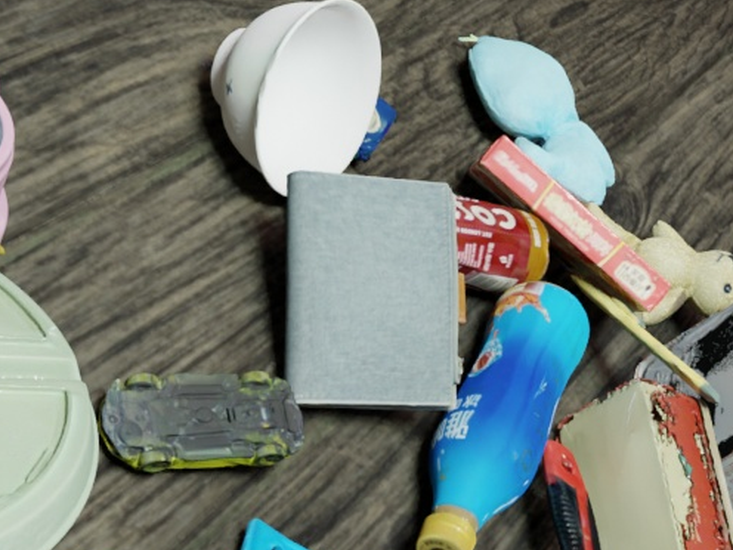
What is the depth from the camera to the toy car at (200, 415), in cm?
68.5
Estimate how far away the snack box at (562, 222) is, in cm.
92.9
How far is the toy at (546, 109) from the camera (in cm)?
99.1
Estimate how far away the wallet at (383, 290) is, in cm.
76.6
